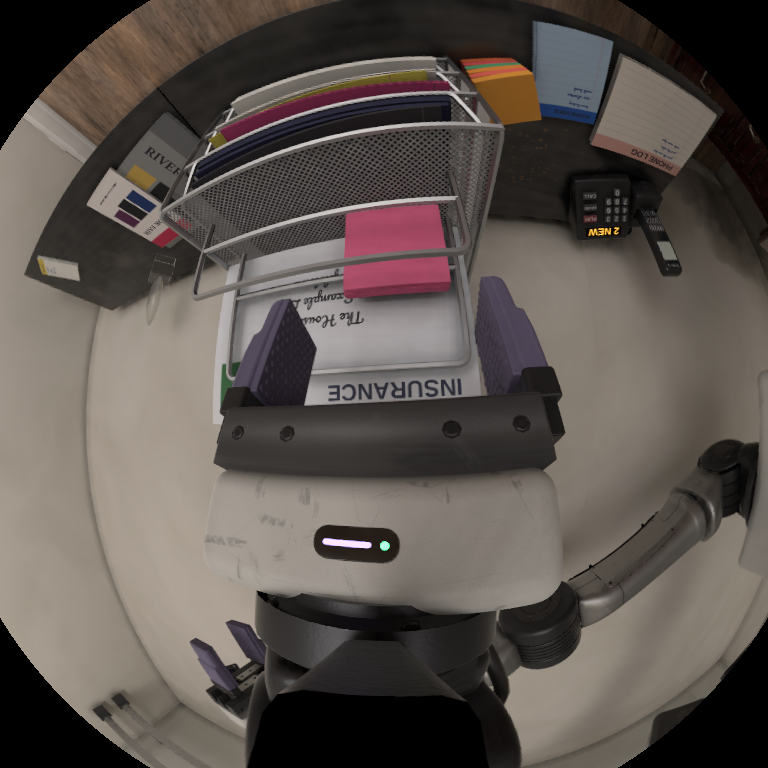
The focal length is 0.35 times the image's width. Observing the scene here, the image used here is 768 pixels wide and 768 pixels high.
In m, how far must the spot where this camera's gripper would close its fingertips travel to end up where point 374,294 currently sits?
0.071

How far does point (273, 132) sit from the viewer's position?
0.436ft

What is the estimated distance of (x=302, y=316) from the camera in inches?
8.66

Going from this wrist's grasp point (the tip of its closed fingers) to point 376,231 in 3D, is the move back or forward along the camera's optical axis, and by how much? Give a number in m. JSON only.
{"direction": "forward", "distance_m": 0.060}

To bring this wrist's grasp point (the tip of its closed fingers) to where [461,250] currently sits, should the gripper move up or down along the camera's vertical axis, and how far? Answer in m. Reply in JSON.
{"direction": "up", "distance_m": 0.042}

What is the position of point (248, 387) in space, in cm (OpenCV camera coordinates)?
(-4.9, 0.1, 9.0)

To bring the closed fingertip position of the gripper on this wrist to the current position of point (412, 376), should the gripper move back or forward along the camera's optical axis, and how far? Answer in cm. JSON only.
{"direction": "forward", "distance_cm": 7.2}

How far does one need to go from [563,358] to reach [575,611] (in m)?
0.377

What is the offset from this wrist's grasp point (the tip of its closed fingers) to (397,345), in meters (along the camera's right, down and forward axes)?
(0.008, 0.004, 0.077)

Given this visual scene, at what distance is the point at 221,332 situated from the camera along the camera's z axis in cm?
23.3

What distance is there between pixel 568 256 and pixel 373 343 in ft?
1.544

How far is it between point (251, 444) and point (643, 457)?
0.604 metres

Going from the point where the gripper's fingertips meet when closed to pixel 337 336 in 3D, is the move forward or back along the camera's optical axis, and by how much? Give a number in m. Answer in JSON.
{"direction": "forward", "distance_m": 0.085}

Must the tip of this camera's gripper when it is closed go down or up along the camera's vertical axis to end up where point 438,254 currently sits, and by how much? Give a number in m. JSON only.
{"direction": "up", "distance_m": 0.040}

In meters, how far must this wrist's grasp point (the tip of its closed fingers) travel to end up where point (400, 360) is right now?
0.077

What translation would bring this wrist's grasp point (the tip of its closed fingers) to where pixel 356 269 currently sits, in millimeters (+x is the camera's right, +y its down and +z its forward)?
(-22, -50, 58)

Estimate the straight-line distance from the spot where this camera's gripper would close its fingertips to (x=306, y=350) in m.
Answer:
0.045

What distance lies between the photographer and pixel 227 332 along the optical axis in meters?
0.232

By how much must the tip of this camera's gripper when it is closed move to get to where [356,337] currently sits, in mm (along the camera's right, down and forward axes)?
(-23, -3, 83)

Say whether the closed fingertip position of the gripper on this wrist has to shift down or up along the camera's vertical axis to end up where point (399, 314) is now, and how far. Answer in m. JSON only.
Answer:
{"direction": "up", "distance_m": 0.021}
